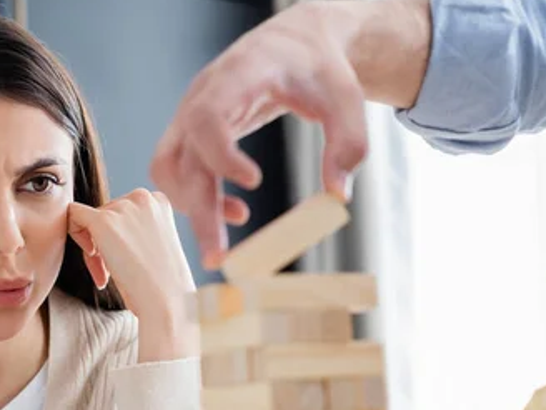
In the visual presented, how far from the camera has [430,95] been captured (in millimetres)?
1089

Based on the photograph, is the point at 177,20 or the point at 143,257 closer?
the point at 143,257

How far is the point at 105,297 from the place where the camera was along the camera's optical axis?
163 cm

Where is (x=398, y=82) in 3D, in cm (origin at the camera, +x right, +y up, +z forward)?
(11, 11, 106)

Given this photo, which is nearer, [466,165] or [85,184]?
[85,184]

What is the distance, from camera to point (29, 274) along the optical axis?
56.2 inches

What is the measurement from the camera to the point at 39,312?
5.25 feet

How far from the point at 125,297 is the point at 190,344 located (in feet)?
0.38

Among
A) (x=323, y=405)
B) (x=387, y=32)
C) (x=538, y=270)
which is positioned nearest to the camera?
(x=323, y=405)

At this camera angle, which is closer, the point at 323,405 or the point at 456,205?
the point at 323,405

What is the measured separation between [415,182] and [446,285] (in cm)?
27

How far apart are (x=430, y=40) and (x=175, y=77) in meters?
2.09

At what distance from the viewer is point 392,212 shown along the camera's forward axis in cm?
290

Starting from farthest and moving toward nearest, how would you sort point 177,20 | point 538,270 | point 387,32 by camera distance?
point 177,20 > point 538,270 > point 387,32

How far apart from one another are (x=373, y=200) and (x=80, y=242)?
58.8 inches

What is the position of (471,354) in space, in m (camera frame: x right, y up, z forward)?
(0.44, -0.33, 2.65)

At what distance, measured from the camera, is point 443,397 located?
2.72 metres

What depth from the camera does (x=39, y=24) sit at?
2.86 meters

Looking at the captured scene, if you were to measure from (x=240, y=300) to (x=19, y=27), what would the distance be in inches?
38.3

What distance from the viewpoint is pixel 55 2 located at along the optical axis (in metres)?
2.90

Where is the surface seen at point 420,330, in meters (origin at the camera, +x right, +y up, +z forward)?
(0.35, -0.30, 2.79)

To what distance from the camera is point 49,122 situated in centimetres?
149

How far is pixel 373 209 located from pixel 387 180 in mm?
84
